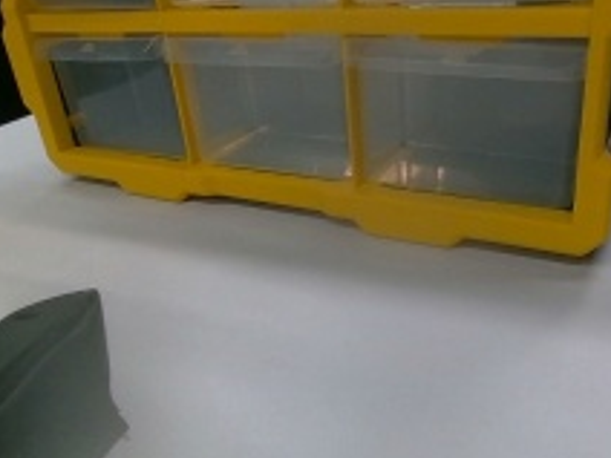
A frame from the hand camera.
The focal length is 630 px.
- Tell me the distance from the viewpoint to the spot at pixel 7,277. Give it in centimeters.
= 35.8
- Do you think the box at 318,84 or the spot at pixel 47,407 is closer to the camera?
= spot at pixel 47,407
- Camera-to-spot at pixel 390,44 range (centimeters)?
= 30.8
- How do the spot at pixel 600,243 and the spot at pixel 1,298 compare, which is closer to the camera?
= spot at pixel 600,243
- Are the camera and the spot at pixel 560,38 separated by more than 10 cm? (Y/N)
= Y.
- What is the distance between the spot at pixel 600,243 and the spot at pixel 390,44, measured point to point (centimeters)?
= 13.9
